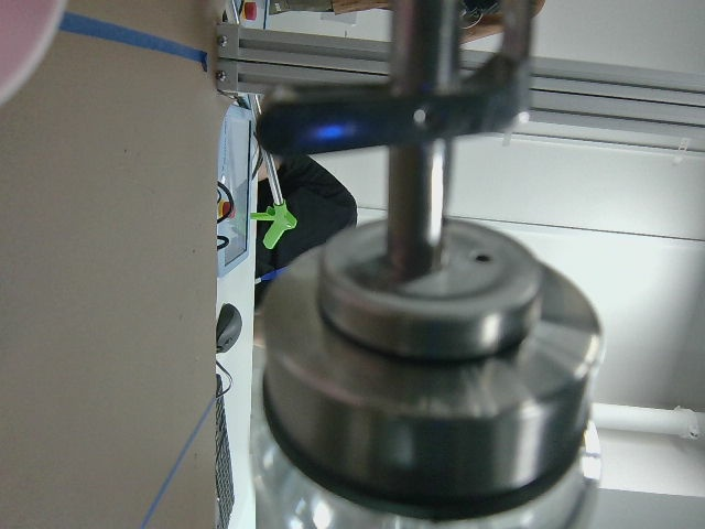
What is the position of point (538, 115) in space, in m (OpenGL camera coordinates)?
(0.185, 0.148, -0.510)

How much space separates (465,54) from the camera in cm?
49.3

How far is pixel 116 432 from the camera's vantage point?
37.9cm

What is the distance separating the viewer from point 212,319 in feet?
1.998

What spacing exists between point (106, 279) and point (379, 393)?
0.905ft

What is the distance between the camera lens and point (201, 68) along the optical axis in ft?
1.565

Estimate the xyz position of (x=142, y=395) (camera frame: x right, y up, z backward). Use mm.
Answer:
(-175, -110, -422)

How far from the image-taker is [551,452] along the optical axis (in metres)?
0.134

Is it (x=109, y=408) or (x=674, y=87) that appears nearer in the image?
(x=109, y=408)

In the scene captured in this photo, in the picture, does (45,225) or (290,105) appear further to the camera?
(45,225)

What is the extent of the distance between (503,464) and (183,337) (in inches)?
17.18

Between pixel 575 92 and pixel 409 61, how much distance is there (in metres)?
0.442

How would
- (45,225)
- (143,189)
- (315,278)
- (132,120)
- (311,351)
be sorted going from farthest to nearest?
1. (143,189)
2. (132,120)
3. (45,225)
4. (315,278)
5. (311,351)

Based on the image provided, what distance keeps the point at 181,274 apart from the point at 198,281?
0.057m

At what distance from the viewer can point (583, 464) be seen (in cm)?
17.7

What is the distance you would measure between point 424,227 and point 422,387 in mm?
44

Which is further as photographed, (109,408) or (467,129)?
(109,408)

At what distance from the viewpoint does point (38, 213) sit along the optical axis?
0.859 ft

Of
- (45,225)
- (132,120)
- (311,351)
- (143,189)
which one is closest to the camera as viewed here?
(311,351)

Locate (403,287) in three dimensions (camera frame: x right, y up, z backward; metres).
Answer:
(0.014, -0.007, -0.141)

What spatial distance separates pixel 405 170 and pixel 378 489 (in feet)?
0.272

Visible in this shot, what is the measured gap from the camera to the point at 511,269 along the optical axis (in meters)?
0.153

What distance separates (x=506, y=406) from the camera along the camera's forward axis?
124mm
